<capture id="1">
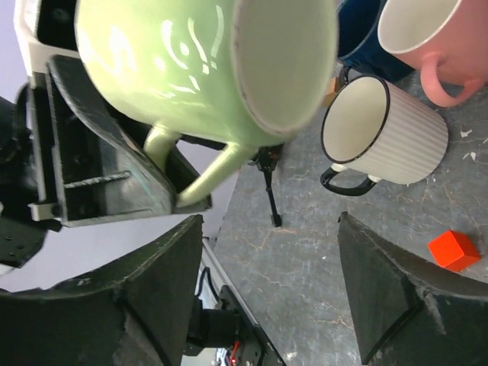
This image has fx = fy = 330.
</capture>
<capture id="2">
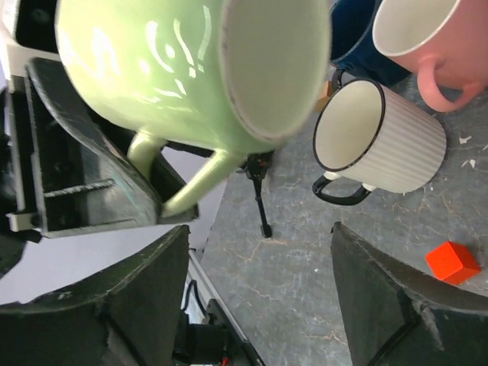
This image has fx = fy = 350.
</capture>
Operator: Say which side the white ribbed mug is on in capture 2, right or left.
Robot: right
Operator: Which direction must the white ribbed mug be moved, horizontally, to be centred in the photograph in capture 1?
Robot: left
